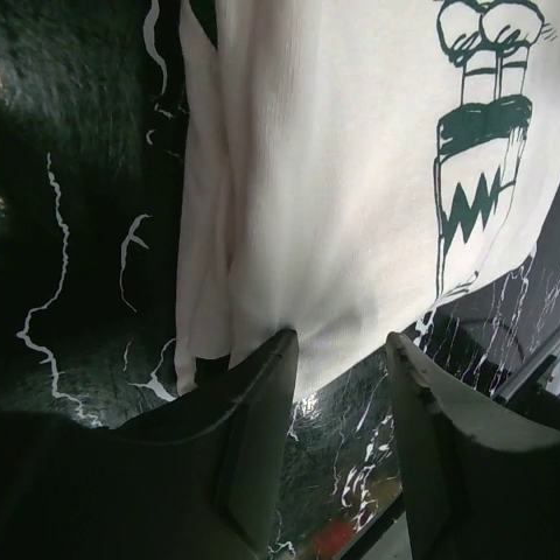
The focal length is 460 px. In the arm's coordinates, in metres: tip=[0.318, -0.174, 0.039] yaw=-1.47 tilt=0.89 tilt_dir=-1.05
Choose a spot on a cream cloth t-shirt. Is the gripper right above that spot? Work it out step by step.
Cream cloth t-shirt: at (378, 151)
Where the gripper would land: (320, 334)
Gap right in the picture ≈ 0.025 m
Gap up in the picture ≈ 0.057 m
Picture right, in the arm's axes = (cos(yaw), sin(yaw)) = (cos(-1.47), sin(-1.47)) = (0.101, -0.995)
Picture up, in the arm's axes = (-sin(yaw), cos(yaw)) = (0.995, 0.101)
Move = gap right × picture right + gap up × picture up = 0.025 × (0.101, -0.995) + 0.057 × (0.995, 0.101) = (0.059, -0.019) m
Target = tip + move = (0.318, -0.174) + (0.059, -0.019) = (0.377, -0.193) m
Distance to move = √(0.059² + (-0.019)²) = 0.062 m
Lined up (within 0.02 m)? 0.062 ≥ 0.02, so no
